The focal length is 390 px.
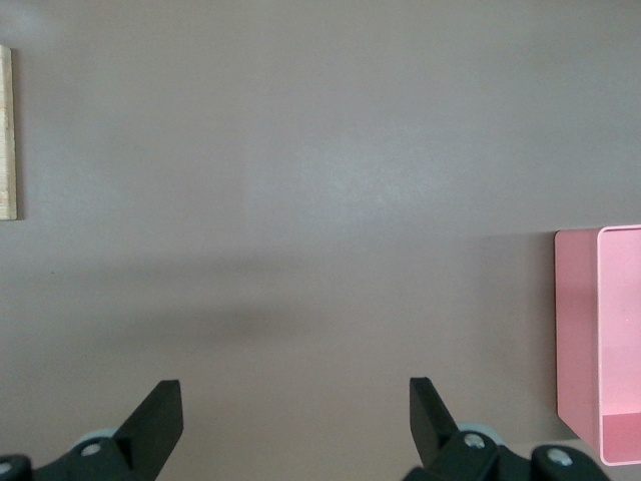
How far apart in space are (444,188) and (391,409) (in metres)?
0.346

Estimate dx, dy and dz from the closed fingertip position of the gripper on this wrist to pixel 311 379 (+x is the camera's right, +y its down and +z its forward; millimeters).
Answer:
(-6, 148, 422)

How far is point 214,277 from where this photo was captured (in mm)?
568

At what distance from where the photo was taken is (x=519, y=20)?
56.4 cm

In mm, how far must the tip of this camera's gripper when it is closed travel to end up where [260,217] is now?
421

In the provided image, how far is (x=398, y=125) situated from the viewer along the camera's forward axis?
1.859ft

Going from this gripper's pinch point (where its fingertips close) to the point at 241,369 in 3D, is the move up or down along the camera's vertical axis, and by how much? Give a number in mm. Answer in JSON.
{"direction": "down", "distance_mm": 131}

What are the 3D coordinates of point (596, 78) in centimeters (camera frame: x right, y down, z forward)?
(41.0, -24.5, 57.5)

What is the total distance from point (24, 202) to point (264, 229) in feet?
1.115

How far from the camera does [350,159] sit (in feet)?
1.860

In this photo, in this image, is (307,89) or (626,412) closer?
(307,89)

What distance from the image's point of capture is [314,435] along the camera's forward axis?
23.30 inches

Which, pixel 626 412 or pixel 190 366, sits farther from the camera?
pixel 626 412

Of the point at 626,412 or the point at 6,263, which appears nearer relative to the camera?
the point at 6,263

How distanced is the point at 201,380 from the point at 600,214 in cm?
65.7

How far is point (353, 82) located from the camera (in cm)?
55.9

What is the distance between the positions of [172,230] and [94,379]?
0.249 metres

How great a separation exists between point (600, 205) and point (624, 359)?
24.7 cm

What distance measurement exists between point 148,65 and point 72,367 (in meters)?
0.450

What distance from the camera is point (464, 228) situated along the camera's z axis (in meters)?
0.582

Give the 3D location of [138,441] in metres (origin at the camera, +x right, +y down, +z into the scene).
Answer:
(-0.055, 0.060, 0.115)

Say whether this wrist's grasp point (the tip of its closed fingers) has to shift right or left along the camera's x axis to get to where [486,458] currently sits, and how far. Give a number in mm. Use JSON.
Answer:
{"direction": "right", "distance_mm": 52}

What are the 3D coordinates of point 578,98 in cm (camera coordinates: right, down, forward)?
(38.4, -21.5, 57.6)

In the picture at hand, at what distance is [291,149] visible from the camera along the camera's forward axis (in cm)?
56.1

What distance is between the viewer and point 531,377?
604mm
